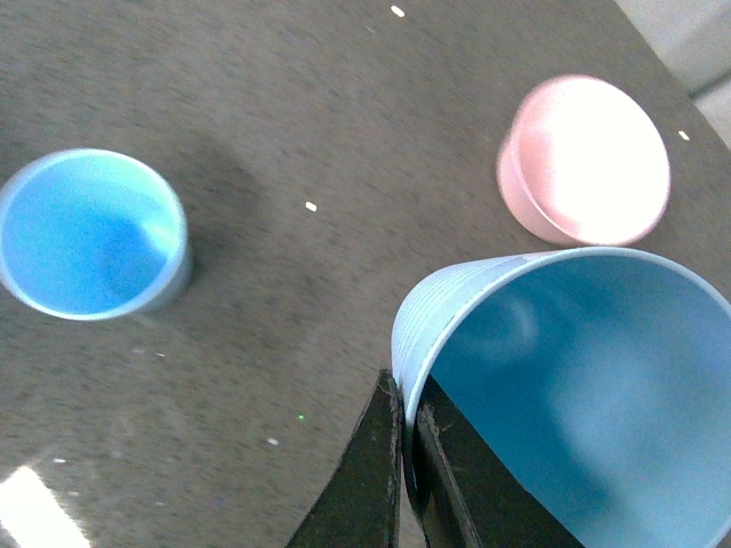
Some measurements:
Give me the depth of the blue cup seen at (560,388). (Unit: inches) No need to be exact.
Answer:
The range from the camera to the blue cup seen at (560,388) is 6 inches.
